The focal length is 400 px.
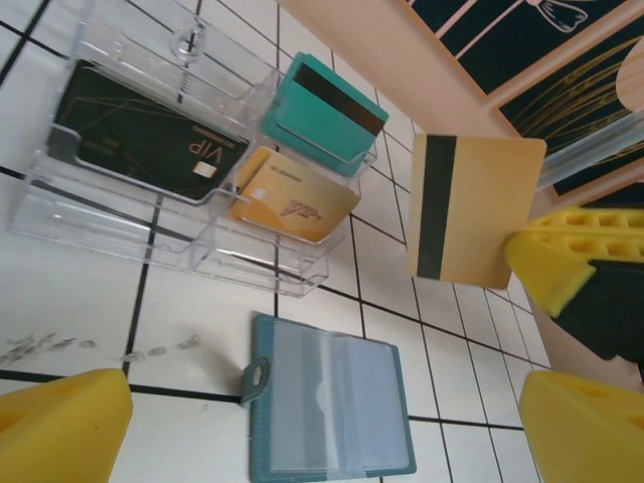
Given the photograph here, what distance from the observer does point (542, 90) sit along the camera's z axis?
700mm

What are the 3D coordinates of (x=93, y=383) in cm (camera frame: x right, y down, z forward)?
(-4.7, 2.9, 8.2)

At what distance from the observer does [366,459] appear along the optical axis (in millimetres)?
285

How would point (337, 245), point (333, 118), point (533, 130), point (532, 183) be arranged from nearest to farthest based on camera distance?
point (532, 183) → point (333, 118) → point (337, 245) → point (533, 130)

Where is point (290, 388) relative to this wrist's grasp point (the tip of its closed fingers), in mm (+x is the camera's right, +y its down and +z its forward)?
(-21, 63, 171)

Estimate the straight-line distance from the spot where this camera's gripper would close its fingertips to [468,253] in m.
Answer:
0.13

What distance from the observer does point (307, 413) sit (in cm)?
26.6

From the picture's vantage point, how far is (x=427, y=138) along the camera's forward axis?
174 millimetres

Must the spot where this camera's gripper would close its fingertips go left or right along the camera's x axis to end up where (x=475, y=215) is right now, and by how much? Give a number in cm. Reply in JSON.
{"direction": "right", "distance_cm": 7.2}

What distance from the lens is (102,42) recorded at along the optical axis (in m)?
0.29

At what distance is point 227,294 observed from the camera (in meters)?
0.27

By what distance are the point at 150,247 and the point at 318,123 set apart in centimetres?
13.5

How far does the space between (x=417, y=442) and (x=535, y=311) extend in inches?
20.62

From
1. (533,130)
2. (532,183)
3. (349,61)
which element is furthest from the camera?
(533,130)

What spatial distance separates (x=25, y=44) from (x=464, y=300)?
1.699 ft

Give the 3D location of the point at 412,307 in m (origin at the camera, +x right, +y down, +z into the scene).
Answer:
(0.100, 0.069, 0.434)

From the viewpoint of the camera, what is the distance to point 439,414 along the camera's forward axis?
385 mm

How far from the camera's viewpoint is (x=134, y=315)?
0.22 m

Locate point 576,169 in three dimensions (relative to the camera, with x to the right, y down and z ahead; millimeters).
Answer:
(536, -156, 826)

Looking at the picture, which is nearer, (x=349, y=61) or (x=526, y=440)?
(x=526, y=440)

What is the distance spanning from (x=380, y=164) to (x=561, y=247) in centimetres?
37.7

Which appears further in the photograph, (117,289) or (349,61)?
(349,61)

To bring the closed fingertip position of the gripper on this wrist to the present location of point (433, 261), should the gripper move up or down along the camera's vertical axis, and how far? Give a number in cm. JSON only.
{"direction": "up", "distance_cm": 2.5}

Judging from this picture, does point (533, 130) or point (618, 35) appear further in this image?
point (533, 130)

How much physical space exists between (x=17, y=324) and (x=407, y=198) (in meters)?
0.46

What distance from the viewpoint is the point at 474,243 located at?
19.6cm

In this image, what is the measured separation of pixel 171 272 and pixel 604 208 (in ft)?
0.78
